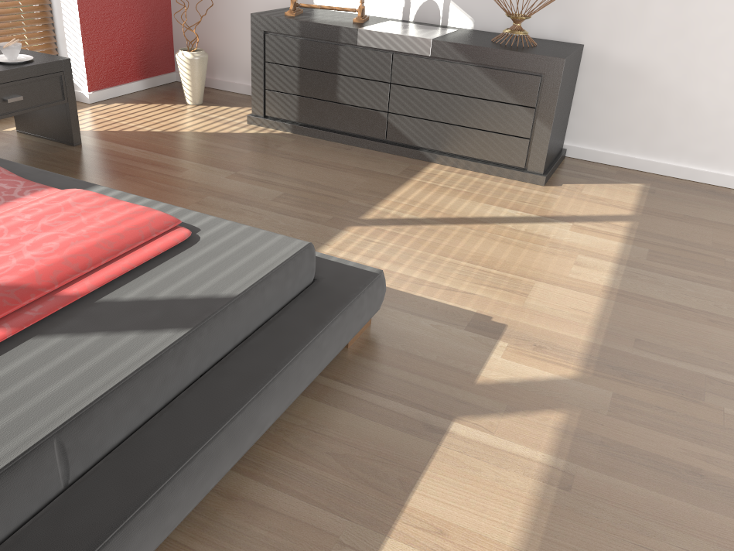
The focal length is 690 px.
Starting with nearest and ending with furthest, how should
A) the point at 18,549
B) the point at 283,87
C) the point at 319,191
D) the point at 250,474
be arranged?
the point at 18,549 → the point at 250,474 → the point at 319,191 → the point at 283,87

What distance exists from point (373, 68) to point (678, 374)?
7.27 feet

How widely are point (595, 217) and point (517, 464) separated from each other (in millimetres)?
1728

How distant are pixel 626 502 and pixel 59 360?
1.27 metres

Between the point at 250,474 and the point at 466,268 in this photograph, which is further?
the point at 466,268

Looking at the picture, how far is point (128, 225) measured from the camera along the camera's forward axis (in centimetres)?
183

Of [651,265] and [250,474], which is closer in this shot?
[250,474]

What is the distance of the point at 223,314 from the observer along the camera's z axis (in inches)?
62.6

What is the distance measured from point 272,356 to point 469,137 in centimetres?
216

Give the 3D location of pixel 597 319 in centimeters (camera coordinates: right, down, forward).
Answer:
(76, 15, 227)

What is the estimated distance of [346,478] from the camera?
1.56 meters

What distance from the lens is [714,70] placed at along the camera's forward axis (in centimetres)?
337

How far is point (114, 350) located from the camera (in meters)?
1.41

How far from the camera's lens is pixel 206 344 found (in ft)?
5.08

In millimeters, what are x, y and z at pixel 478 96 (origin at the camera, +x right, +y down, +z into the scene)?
(546, -877, 3359)

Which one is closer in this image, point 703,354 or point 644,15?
point 703,354

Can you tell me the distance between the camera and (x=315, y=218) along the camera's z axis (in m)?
2.84

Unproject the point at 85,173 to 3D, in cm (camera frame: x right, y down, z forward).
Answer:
(-128, -46, 312)

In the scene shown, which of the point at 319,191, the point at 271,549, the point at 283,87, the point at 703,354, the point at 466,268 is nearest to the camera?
the point at 271,549

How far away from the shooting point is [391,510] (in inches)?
58.6

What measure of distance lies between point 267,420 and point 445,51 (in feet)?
7.69

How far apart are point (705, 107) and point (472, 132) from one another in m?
1.18

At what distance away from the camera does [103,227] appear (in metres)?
1.81
